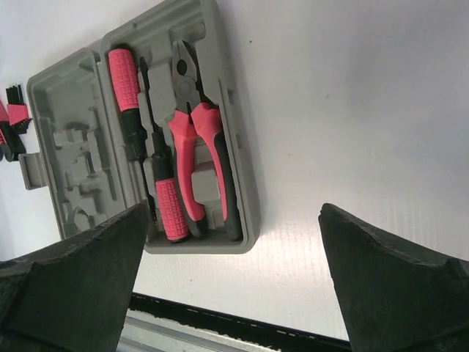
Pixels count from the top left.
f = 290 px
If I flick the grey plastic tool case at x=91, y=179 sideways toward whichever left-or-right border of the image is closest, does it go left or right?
left
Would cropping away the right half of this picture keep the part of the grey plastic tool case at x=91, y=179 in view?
yes
